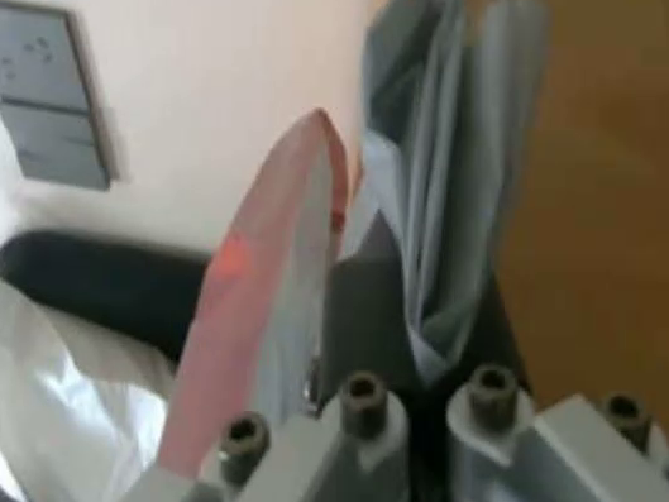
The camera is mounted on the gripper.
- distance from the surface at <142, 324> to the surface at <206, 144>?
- About 188 millimeters.
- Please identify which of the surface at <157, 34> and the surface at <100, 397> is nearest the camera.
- The surface at <157, 34>.
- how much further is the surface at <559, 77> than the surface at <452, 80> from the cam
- About 92 millimeters.
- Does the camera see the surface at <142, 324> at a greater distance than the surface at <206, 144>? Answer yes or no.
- Yes.
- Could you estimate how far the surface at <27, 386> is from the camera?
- About 668 millimeters.
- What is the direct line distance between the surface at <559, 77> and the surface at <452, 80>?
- About 109 millimeters.
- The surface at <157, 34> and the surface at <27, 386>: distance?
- About 345 millimeters.
